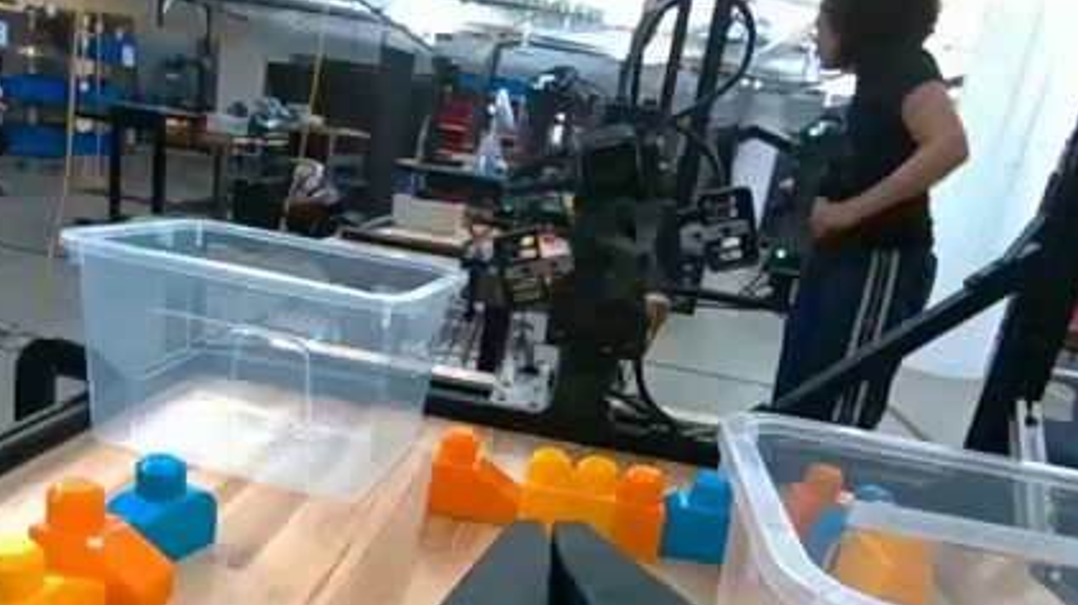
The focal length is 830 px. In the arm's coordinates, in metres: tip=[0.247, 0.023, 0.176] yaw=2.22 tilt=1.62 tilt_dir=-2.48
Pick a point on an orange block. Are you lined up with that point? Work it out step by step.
Orange block: at (95, 547)
Spot straight below the gripper: below the picture
Offset right in the picture ≈ -0.173 m
Offset up in the picture ≈ 0.253 m
Picture right, in the arm's axes = (cos(yaw), sin(yaw)) = (cos(2.22), sin(2.22)) = (-0.605, 0.797)
Picture up, in the arm's axes = (-sin(yaw), cos(yaw)) = (-0.797, -0.605)
Move = offset right × picture right + offset up × picture up = -0.173 × (-0.605, 0.797) + 0.253 × (-0.797, -0.605) = (-0.097, -0.291) m
Goal = tip + move = (0.247, 0.023) + (-0.097, -0.291) = (0.150, -0.268) m
Length of the move = √((-0.097)² + (-0.291)²) = 0.307 m
Lined up (within 0.02 m)? 0.307 ≥ 0.02, so no
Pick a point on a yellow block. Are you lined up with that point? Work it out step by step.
Yellow block: at (54, 603)
Spot straight below the gripper: below the picture
Offset right in the picture ≈ -0.177 m
Offset up in the picture ≈ 0.220 m
Picture right, in the arm's axes = (cos(yaw), sin(yaw)) = (cos(2.22), sin(2.22)) = (-0.605, 0.797)
Picture up, in the arm's axes = (-sin(yaw), cos(yaw)) = (-0.797, -0.605)
Move = offset right × picture right + offset up × picture up = -0.177 × (-0.605, 0.797) + 0.220 × (-0.797, -0.605) = (-0.068, -0.274) m
Goal = tip + move = (0.247, 0.023) + (-0.068, -0.274) = (0.179, -0.251) m
Length of the move = √((-0.068)² + (-0.274)²) = 0.282 m
Lined up (within 0.02 m)? 0.282 ≥ 0.02, so no
